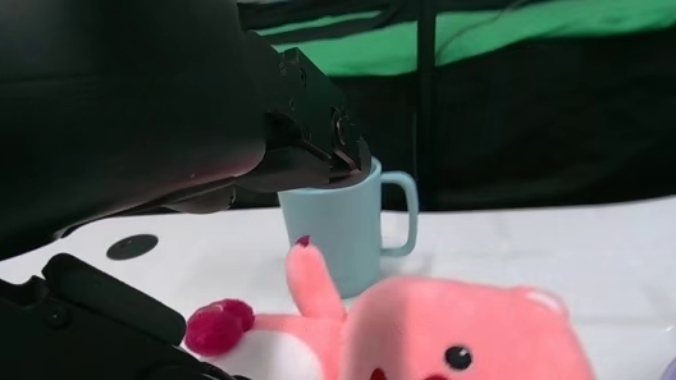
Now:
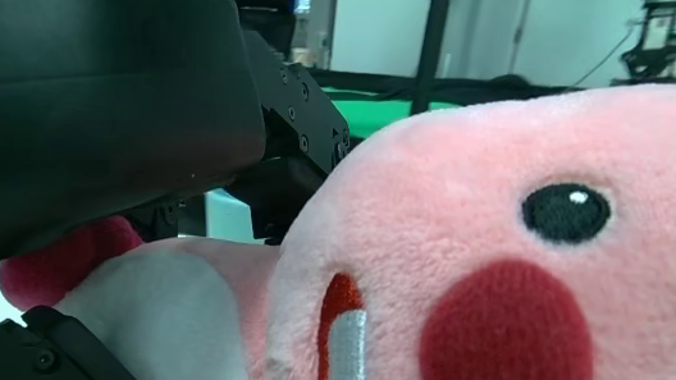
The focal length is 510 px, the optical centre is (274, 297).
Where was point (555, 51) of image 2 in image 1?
out of view
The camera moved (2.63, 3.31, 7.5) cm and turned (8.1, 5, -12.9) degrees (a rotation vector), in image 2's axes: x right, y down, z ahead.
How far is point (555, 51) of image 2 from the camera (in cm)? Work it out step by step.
Match in image 1: out of view, so can't triangulate
Depth by eye ≈ 192.9 cm
